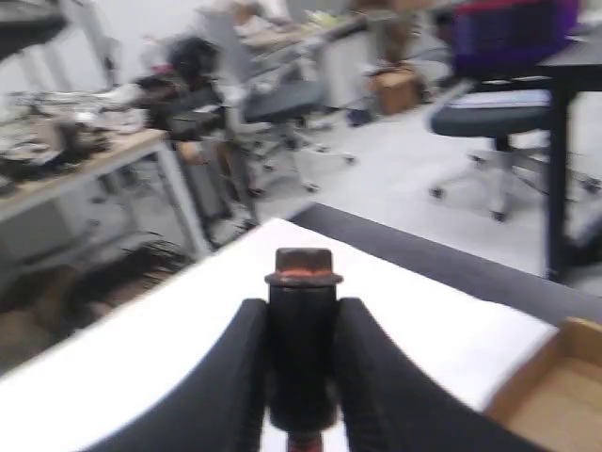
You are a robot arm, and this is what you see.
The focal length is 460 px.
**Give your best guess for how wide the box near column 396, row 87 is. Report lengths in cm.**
31.2cm

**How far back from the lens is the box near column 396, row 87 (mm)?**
3314mm

